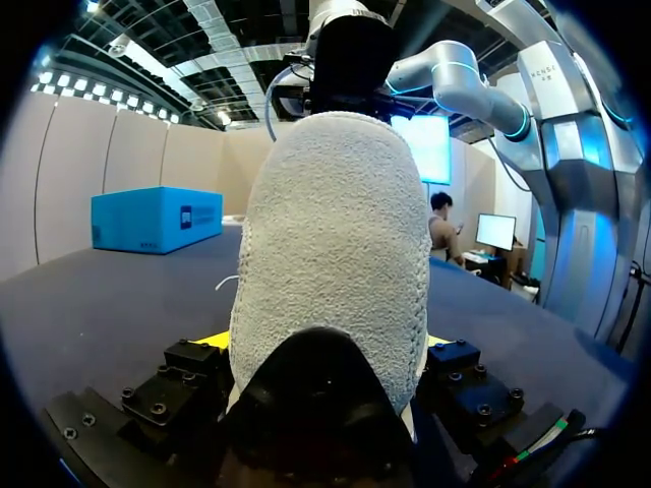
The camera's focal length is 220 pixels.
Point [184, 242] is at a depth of 44.2cm.
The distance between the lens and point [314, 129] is 6.7cm.
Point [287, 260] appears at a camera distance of 6.1cm.
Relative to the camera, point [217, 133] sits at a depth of 227.1cm.
